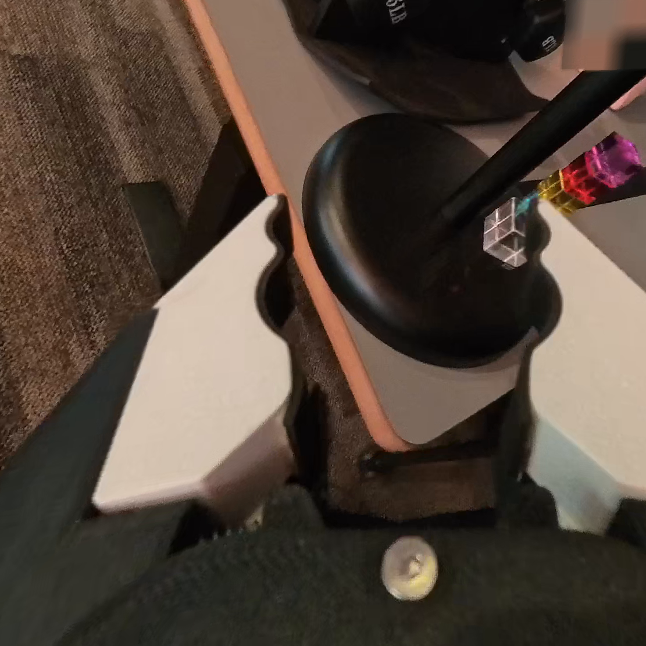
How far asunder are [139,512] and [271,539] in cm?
1.9

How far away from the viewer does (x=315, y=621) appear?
0.052 meters

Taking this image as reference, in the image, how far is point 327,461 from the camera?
103.9 centimetres

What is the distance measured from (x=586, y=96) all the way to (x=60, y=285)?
3.146 ft

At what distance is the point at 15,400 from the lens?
0.893 m

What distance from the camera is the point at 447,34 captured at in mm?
488

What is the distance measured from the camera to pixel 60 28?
115.2 centimetres

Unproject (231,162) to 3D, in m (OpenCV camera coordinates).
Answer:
(-0.109, -0.210, 0.606)

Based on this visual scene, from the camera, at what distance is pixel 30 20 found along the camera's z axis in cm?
113.1

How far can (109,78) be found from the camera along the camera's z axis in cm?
115.6

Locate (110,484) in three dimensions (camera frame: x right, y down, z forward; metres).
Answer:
(-0.026, 0.020, 0.072)

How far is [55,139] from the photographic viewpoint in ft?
3.474

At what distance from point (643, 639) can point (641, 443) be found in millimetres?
26

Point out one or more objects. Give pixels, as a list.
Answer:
- clear cube [506,244]
